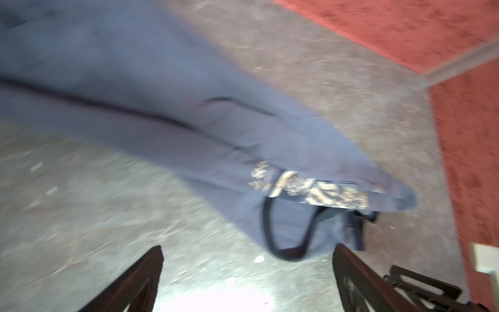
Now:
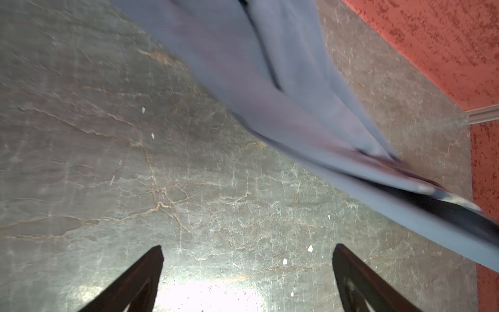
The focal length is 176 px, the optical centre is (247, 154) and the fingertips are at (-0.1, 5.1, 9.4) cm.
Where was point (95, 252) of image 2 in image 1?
out of view
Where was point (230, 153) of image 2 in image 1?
[147, 187]
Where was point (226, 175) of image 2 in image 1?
[145, 210]
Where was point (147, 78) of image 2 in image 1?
[35, 133]
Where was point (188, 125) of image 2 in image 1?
[92, 170]
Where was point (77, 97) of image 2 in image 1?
out of view
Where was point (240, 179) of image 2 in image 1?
[163, 211]
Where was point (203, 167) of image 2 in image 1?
[116, 210]
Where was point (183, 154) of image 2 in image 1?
[89, 202]
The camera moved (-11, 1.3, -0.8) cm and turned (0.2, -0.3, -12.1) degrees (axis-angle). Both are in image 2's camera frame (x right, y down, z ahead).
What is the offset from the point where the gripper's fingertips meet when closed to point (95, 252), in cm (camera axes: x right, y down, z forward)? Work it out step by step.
Match in image 1: out of view, so can't triangulate
Depth by eye: about 16.9 cm
Right of the camera: about -14.7 cm
Down from the camera: about 8.8 cm
From the fingertips = (right, down, depth) - fingertips = (-14.7, 8.8, 16.9) - (-0.1, 5.1, 9.4) = (-14.6, 3.7, 7.5) cm
Between the fingers? no
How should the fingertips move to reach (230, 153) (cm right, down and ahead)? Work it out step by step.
Match in image 1: (147, 187)
Lens distortion: small
Without the rotation = (147, 187) rotated by (-0.2, 0.3, 12.1) degrees = (143, 166)
Disparity in x = 143 - 230 = -87 px
Pixels from centre = 143 - 247 = -104 px
Depth = (focal length * move right - pixels from centre * move ahead) / disparity = (176 * (-11) - (-104) * (-0.8)) / (-87) = (-1936 - 83.2) / (-87) = -2019.2 / (-87) = 23.2 cm
Right of the camera = (x - centre x) * depth / focal length = (230 - 247) * 23.2 / 176 = -2.2 cm
Down from the camera = (y - centre y) * depth / focal length = (153 - 154) * 23.2 / 176 = -0.1 cm
From the fingertips = (right, down, depth) - fingertips = (-2.2, -0.1, 23.2) - (-0.1, 5.1, 9.4) = (-2.1, -5.2, 13.8) cm
Between the fingers? no
